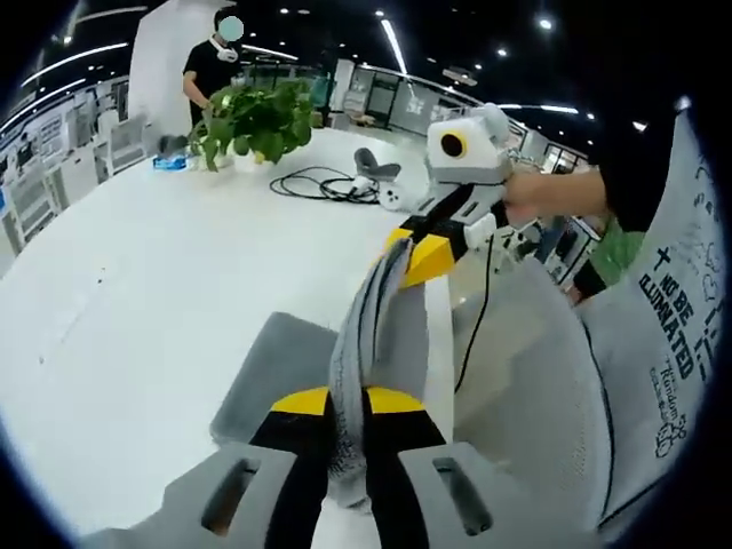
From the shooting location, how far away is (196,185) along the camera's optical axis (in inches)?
20.58

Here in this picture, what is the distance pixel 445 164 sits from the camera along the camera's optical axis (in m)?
0.208

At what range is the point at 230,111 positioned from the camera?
462 mm

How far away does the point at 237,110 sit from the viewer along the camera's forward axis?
0.457 meters

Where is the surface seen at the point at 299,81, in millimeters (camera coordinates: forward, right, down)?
(514, -167, -564)

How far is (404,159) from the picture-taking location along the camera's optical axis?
1.160 m

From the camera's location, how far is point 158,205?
0.426 meters

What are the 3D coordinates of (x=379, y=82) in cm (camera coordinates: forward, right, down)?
(472.3, 56.3, -500.3)

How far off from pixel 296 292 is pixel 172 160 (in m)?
0.709

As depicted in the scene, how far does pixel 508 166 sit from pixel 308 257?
12.99 inches

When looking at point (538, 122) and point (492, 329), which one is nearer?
point (492, 329)

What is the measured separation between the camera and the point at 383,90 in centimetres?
485.9

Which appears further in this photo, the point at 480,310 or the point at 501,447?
the point at 480,310

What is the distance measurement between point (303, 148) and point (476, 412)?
1071 millimetres

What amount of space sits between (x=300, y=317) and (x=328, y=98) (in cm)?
178.8

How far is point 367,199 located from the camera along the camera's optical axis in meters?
0.630

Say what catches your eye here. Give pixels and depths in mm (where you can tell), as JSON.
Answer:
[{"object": "grey towel", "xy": [364, 343], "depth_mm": 120}, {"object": "white tabletop", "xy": [138, 286]}, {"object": "potted plant", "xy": [261, 121], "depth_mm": 485}, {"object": "coiled cable", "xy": [325, 182]}]
